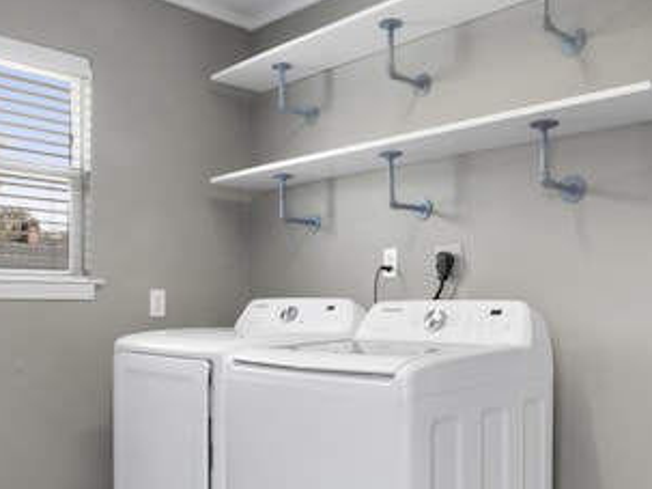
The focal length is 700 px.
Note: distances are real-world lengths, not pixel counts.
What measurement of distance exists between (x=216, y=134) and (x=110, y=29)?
0.58m

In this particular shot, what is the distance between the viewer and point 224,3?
3.07m

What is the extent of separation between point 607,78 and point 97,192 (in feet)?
6.00

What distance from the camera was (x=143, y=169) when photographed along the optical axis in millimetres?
2831

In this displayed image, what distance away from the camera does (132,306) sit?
9.06 feet

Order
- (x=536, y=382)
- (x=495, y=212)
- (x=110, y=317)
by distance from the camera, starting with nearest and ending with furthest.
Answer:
(x=536, y=382), (x=495, y=212), (x=110, y=317)

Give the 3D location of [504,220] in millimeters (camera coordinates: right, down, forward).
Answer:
(571, -72, 2205)

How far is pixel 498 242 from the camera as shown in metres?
2.21

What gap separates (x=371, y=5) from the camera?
270 centimetres

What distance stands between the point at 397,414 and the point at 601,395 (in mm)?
815

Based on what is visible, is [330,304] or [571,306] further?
[330,304]

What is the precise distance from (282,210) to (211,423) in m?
1.08

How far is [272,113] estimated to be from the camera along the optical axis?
313 centimetres

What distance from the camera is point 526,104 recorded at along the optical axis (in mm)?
2178

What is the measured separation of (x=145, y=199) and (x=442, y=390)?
67.9 inches

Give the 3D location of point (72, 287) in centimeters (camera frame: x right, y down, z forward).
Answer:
(-93, 16, 260)

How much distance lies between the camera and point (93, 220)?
2678 mm

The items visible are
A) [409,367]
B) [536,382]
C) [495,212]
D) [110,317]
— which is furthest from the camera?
[110,317]

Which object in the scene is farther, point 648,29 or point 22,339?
point 22,339

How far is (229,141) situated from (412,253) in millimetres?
1092

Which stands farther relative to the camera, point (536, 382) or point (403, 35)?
point (403, 35)

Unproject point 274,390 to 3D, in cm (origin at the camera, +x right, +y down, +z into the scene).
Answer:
(-13, 37, 172)

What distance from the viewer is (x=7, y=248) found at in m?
2.53
